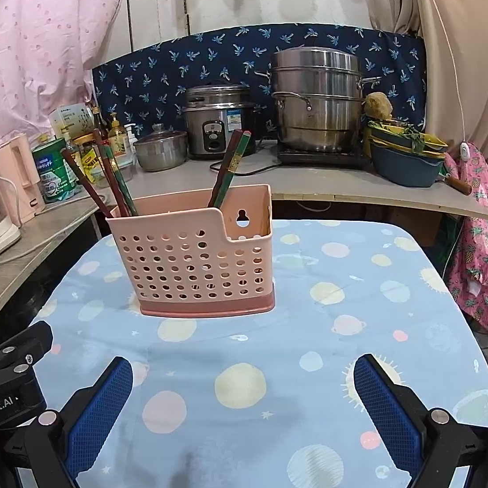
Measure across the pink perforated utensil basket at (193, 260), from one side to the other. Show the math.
Physical span: about 15.9 cm
Opposite edges: (187, 191), (199, 317)
Apparent span = sqrt((199 - 187)^2 + (317 - 191)^2) = 127 px
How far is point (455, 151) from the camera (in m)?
0.752
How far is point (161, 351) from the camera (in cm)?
30.6
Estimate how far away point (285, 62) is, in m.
0.568
